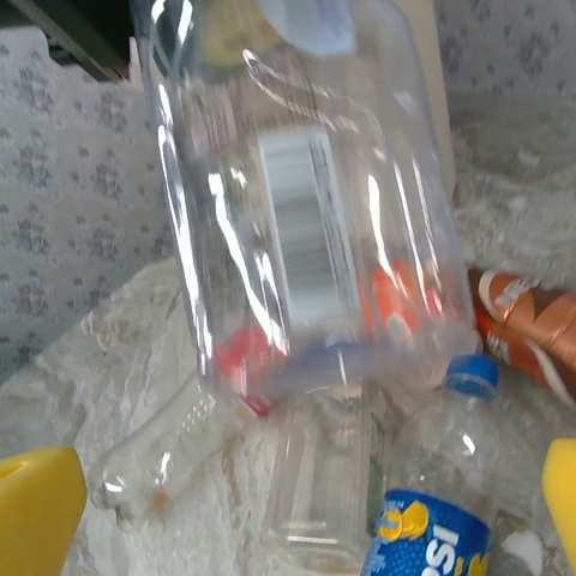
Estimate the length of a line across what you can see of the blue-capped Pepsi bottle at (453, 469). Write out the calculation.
Real size ≈ 6.4 cm
Endpoints: (390, 460), (495, 475)
Size in pixels = sqrt((495 - 390)^2 + (475 - 460)^2) = 106 px
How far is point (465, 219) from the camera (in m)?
0.44
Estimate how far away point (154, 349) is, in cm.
48.8
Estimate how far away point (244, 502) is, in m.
0.33
